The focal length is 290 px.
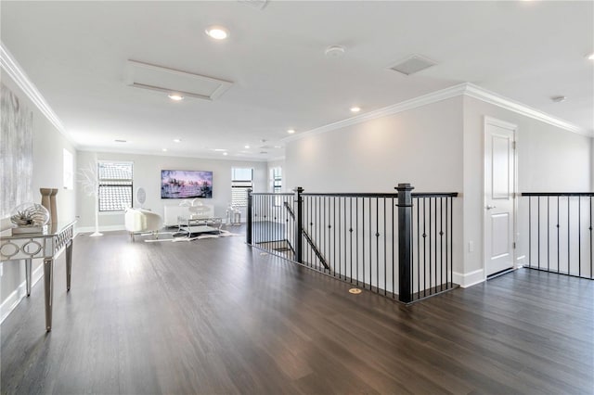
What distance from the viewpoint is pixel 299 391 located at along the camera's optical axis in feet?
5.34

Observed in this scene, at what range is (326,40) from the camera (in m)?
2.44

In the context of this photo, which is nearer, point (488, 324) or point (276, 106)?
point (488, 324)

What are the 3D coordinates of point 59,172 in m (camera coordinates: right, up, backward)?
(-4.54, 0.47, -5.59)

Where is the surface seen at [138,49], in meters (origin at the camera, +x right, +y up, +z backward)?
(-1.41, 1.31, -2.59)

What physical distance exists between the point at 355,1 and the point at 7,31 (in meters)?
2.68

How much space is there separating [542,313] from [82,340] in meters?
3.87

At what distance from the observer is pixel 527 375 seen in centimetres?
178

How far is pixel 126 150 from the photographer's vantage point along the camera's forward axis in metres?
8.98

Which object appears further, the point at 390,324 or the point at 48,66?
the point at 48,66

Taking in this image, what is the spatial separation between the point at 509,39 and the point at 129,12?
9.67 ft

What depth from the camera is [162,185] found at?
9.76 m

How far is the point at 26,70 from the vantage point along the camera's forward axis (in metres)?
3.02

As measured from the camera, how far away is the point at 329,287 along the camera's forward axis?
11.0 ft

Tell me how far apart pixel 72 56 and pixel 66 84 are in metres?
0.99

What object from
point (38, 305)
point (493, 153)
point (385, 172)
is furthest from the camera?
point (385, 172)

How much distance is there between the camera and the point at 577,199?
17.6 ft

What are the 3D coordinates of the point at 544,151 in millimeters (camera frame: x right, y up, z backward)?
(4110, 763, -4852)

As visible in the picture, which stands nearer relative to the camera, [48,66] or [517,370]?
[517,370]

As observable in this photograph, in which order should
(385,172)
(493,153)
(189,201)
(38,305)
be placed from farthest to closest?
1. (189,201)
2. (385,172)
3. (493,153)
4. (38,305)

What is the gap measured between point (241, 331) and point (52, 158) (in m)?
4.91

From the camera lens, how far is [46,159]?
4.54 metres

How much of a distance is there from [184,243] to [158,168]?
4384 millimetres
